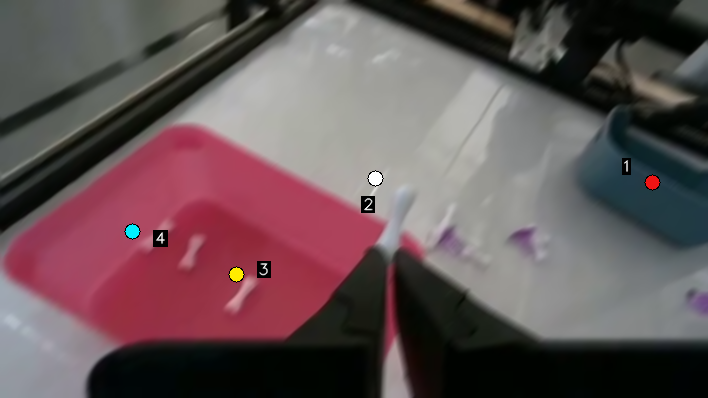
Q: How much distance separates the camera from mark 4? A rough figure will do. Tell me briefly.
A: The camera sees mark 4 at a depth of 23 cm.
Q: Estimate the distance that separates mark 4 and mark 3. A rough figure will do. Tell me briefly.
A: The distance separating mark 4 and mark 3 is roughly 7 cm.
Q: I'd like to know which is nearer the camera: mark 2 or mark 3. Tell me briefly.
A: Of mark 2 and mark 3, the camera is closer to mark 3.
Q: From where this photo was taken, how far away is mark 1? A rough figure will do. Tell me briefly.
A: From where the picture was taken, mark 1 is about 33 cm away.
